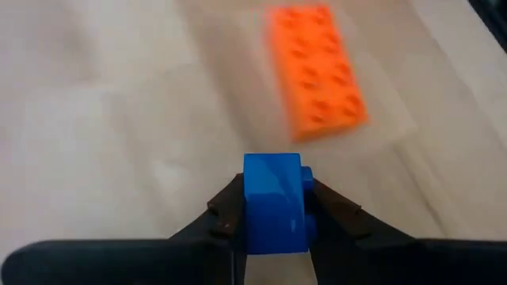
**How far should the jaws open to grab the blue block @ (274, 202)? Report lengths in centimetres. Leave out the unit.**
1.9

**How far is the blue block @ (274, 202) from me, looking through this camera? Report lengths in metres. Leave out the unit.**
0.080

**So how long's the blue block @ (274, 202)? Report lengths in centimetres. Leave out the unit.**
3.1

